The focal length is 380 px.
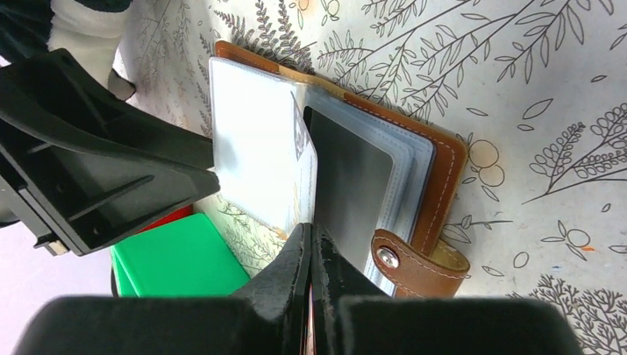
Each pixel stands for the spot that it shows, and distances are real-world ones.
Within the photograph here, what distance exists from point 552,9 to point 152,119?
0.214 m

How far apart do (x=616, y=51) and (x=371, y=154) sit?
80 millimetres

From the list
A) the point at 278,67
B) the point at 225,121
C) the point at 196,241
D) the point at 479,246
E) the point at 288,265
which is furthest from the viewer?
the point at 196,241

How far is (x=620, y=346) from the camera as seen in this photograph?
0.109 meters

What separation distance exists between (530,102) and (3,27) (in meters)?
0.338

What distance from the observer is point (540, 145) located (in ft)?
0.365

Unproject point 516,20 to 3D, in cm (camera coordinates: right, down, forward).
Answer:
(5.8, -4.5, 10.7)

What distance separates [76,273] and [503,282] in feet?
2.781

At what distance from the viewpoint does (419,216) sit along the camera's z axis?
142mm

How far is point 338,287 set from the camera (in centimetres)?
8.2

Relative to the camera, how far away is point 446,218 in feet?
0.472

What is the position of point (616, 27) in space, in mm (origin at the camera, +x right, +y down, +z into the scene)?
(73, -36, 91)

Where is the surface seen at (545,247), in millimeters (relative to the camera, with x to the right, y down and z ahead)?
(73, 22, 118)

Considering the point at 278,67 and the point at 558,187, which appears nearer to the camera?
the point at 558,187

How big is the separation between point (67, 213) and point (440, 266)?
0.183 meters

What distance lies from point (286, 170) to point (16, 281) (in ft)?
2.527

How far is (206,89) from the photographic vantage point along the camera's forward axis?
0.272 metres

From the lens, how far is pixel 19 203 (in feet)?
0.625

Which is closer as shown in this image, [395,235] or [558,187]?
[558,187]

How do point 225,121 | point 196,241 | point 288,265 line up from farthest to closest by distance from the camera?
point 196,241 > point 225,121 > point 288,265

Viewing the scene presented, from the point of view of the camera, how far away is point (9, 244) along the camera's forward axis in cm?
69.7

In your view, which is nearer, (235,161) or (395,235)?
(395,235)

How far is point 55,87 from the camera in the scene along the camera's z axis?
21.5cm
